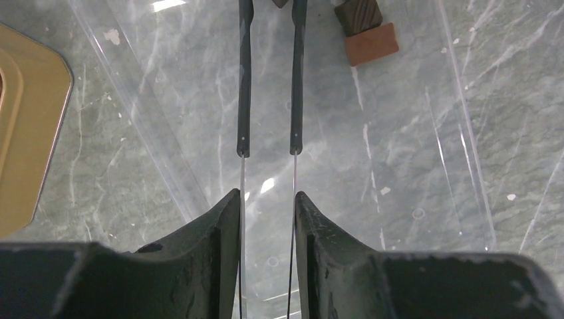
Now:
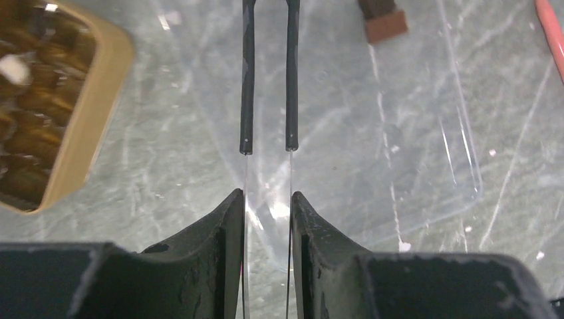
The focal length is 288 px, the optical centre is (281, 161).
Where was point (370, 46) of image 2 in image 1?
[352, 68]
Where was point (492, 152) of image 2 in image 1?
[511, 197]
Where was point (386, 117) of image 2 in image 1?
[374, 152]
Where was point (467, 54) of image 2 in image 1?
[481, 77]
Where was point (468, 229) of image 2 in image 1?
hidden
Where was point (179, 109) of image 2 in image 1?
[127, 143]
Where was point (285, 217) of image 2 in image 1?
[254, 263]
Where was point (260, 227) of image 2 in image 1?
hidden
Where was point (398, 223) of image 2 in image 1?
hidden
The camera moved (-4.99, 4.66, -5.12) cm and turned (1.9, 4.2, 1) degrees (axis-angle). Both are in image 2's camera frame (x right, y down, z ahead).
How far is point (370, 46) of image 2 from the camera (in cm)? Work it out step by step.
Match in image 1: (352, 68)
Lens distortion: small
Corrected for the turn = (352, 68) rotated by (-1.9, -4.2, -1) degrees = (328, 79)
Parallax in x = 328 - 370 = -42 px
Pixels from centre = 328 - 281 = 47 px
Depth = (focal length * move right - pixels from centre * move ahead) / parallax = (288 * (-4.99) - 47 * (-5.12)) / (-42) = (-1437.12 - (-240.64)) / (-42) = -1196.48 / (-42) = 28.5 cm
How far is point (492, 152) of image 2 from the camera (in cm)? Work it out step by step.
Match in image 1: (511, 197)
Lens distortion: small
Corrected for the turn = (511, 197) rotated by (-1.9, -4.2, -1) degrees = (480, 201)
Parallax in y = 201 - 152 = 49 px
Pixels from centre = 201 - 161 = 40 px
Depth = (focal length * move down - pixels from centre * move ahead) / parallax = (288 * 4.66 - 40 * (-5.12)) / 49 = (1342.08 - (-204.8)) / 49 = 1546.88 / 49 = 31.6 cm
